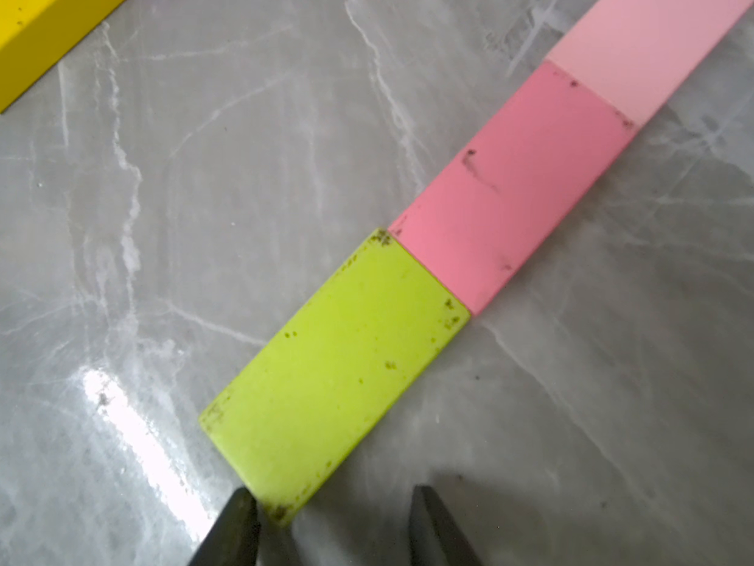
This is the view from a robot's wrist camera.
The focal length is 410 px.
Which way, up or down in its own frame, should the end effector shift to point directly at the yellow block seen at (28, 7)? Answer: up
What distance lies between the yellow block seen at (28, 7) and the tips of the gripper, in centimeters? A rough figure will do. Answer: 16
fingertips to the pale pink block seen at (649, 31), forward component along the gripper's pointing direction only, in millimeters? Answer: 58
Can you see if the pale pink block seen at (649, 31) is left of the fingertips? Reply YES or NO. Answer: NO
